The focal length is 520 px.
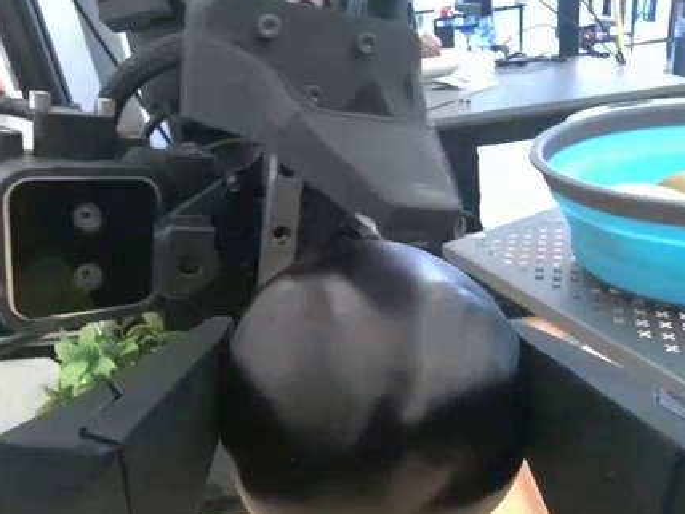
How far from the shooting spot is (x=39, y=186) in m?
0.135

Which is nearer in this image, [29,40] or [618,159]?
[618,159]

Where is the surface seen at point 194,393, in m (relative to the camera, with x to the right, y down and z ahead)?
(-0.023, 0.021, 0.081)

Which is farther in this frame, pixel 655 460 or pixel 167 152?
pixel 167 152

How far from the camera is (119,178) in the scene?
0.479 feet

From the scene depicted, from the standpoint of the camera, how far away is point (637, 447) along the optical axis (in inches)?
2.67

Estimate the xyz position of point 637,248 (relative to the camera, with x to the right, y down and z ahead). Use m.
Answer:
(0.153, -0.004, 0.274)

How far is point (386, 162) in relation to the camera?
85 mm

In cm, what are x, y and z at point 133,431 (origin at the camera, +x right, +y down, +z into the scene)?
(-2.5, 2.1, 6.1)

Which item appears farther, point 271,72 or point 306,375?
point 271,72

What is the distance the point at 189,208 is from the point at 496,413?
10.5 centimetres

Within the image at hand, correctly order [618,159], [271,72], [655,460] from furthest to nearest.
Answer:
[618,159] → [271,72] → [655,460]

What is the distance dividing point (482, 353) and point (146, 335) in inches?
14.64

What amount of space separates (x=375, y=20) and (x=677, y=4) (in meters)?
5.266

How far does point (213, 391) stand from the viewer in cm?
9.0

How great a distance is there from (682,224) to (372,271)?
8.40 inches

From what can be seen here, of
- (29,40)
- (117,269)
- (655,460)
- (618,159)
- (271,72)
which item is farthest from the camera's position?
(29,40)

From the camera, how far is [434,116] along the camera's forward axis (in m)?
0.864

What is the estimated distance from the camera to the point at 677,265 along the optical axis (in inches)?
10.44

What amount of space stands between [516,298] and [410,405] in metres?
0.291

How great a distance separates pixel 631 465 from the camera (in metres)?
0.069

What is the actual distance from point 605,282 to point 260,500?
305 millimetres

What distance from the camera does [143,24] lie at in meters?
0.194
